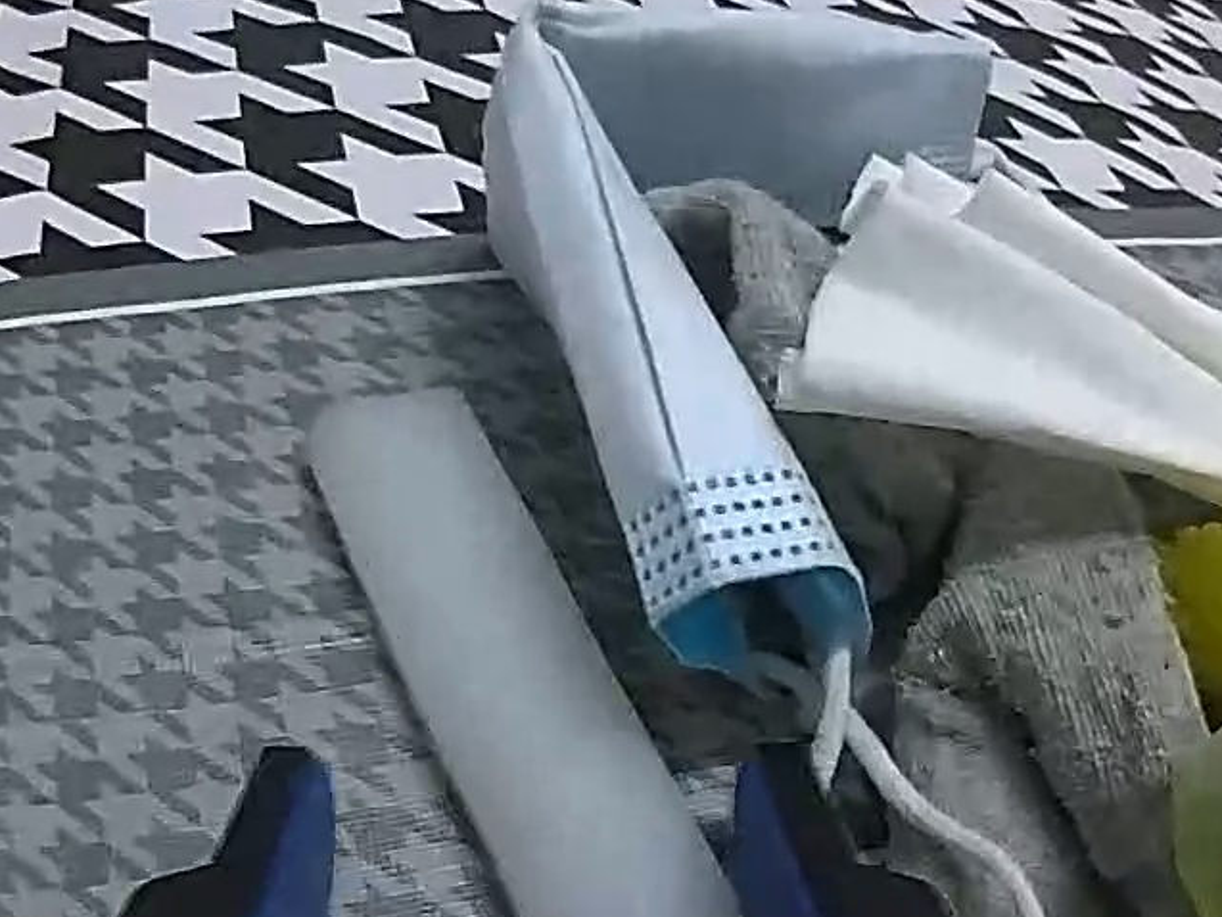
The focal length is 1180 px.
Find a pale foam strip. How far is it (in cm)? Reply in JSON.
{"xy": [522, 749], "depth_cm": 13.0}
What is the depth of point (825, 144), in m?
0.18
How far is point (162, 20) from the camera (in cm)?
23.3
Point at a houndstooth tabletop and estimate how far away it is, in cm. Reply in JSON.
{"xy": [60, 517], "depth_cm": 15.1}
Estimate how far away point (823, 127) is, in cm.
17.9
